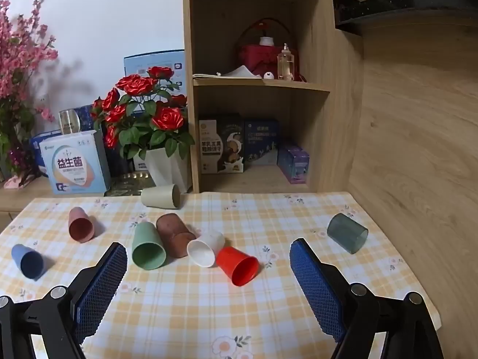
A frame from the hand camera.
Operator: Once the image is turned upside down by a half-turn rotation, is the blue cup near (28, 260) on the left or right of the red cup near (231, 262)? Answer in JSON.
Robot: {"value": "right"}
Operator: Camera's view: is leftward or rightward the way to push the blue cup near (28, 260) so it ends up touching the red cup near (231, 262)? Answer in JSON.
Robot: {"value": "rightward"}
